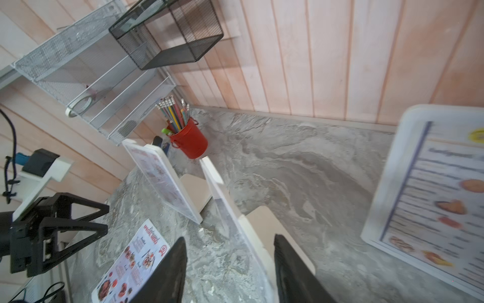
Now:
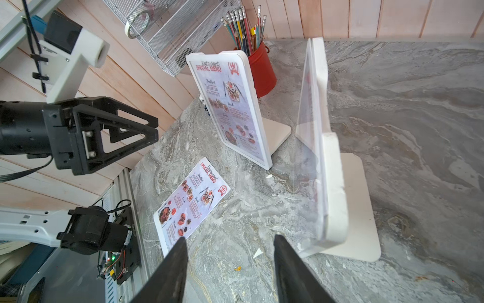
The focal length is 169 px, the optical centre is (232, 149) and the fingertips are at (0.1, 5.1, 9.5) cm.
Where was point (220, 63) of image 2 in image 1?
[146, 152]
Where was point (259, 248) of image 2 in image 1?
[192, 300]
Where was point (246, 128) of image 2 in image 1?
[176, 194]
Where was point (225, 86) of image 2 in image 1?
[153, 165]
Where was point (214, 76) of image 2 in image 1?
[144, 158]
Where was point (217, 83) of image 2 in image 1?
[148, 162]
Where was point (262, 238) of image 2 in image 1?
[195, 289]
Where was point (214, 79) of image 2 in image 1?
[145, 159]
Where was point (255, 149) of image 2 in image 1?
[187, 209]
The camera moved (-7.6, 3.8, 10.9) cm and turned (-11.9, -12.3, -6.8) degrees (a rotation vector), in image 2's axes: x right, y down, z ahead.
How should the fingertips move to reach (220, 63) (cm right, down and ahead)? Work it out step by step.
Same point in image 1: (146, 152)
Lens distortion: small, but non-square pixels can throw off triangulation
Estimated depth ≈ 26.0 cm
Right of the camera ≈ -1.8 cm
Down from the camera ≈ -12.3 cm
Offset = (right, down, depth) - fingertips = (-1.8, -12.3, 26.0) - (0.1, 5.1, 9.5) = (-1.9, -17.4, 16.5) cm
If I closed now, would that point be between the fingertips? no
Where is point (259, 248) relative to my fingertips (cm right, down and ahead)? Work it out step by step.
Same point in image 1: (192, 300)
Lens distortion: small
With the camera's turn undone = (192, 300) rotated by (11.9, 12.3, 6.8) degrees = (219, 240)
Disparity in x = 219 - 259 = -40 px
Pixels from centre = 219 - 232 = -13 px
Depth = (focal length × move right - pixels from centre × move ahead) / disparity = (169 × (-7.6) - (-13) × 10.9) / (-40) = (-1284.4 - (-141.7)) / (-40) = -1142.7 / (-40) = 28.6 cm
Right of the camera ≈ 4.6 cm
Down from the camera ≈ 15.6 cm
Offset = (right, down, depth) - fingertips = (4.6, 15.6, 28.6) - (0.1, 5.1, 9.5) = (4.5, 10.5, 19.1) cm
If I closed now, would that point be between the fingertips? no
